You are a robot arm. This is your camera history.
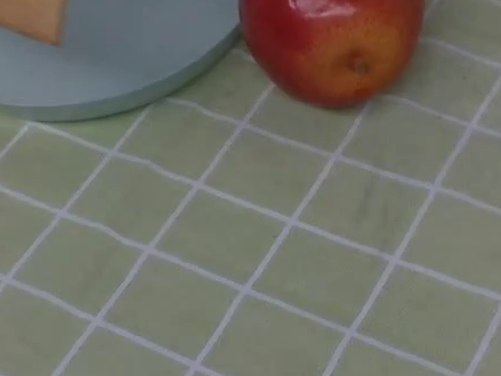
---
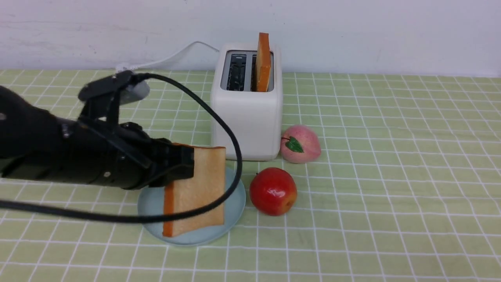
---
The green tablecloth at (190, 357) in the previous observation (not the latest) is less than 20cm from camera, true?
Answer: No
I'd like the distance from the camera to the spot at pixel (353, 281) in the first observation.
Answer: 41.1cm
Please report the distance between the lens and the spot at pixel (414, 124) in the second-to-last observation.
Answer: 46.1cm
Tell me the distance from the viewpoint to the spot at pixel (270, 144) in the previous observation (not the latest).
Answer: 46.5cm
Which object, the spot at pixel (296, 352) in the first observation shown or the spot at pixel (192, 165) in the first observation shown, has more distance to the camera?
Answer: The spot at pixel (192, 165) in the first observation shown
